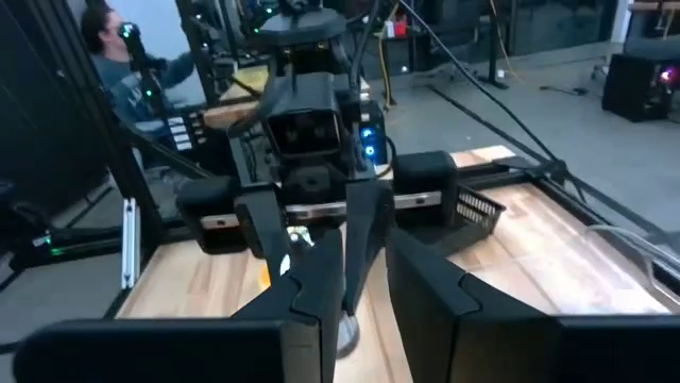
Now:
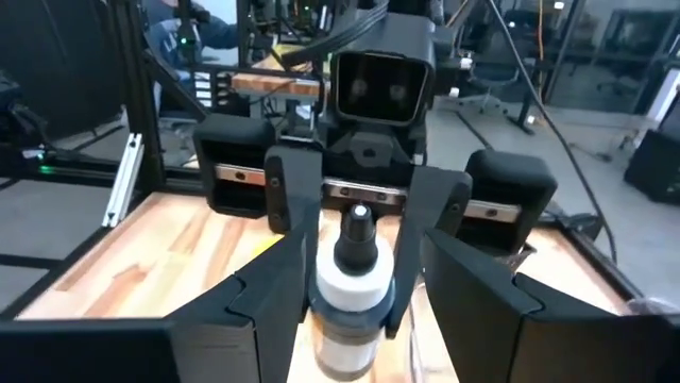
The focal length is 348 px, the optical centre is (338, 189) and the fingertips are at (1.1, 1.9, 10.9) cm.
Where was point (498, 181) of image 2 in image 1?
[416, 177]
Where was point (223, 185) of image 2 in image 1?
[210, 233]
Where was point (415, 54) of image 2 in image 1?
[321, 105]
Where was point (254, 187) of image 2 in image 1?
[234, 228]
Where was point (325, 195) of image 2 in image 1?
[291, 220]
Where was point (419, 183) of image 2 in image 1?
[351, 197]
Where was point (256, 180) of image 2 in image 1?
[234, 223]
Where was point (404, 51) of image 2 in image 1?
[312, 105]
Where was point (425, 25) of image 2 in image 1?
[326, 77]
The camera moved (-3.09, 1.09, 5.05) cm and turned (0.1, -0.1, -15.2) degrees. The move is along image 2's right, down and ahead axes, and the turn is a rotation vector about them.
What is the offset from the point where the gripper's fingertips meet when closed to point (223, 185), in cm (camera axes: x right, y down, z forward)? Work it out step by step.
Same point in image 1: (210, 233)
Lens distortion: small
Without the rotation = (210, 233) rotated by (-0.1, 0.1, 15.2) degrees = (204, 199)
Disparity in x = 204 - 223 = -19 px
Pixels from centre = 204 - 338 = -134 px
Depth = (focal length * move right - pixels from centre * move ahead) / disparity = (348 * (-3.09) - (-134) * 5.05) / (-19) = (-1075.32 - (-676.7)) / (-19) = -398.62 / (-19) = 21.0 cm
Right of the camera = (x - centre x) * depth / focal length = (223 - 338) * 21.0 / 348 = -6.9 cm
Down from the camera = (y - centre y) * depth / focal length = (185 - 189) * 21.0 / 348 = -0.2 cm
From the fingertips = (right, down, depth) - fingertips = (-6.9, -0.2, 21.0) - (1.1, 1.9, 10.9) = (-8.0, -2.1, 10.1) cm
If I closed now, would that point be between the fingertips? no
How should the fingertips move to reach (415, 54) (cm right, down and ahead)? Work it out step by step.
Same point in image 1: (321, 105)
Lens distortion: small
Without the rotation = (321, 105) rotated by (-0.1, 0.1, 15.2) degrees = (344, 104)
Disparity in x = 344 - 415 = -71 px
Pixels from centre = 344 - 338 = 6 px
Depth = (focal length * move right - pixels from centre * move ahead) / disparity = (348 * (-3.09) - 6 * 5.05) / (-71) = (-1075.32 - 30.3) / (-71) = -1105.62 / (-71) = 15.6 cm
Right of the camera = (x - centre x) * depth / focal length = (415 - 338) * 15.6 / 348 = 3.5 cm
Down from the camera = (y - centre y) * depth / focal length = (54 - 189) * 15.6 / 348 = -6.1 cm
From the fingertips = (right, down, depth) - fingertips = (3.5, -6.1, 15.6) - (1.1, 1.9, 10.9) = (2.4, -8.0, 4.7) cm
If I closed now, would that point be between the fingertips? no
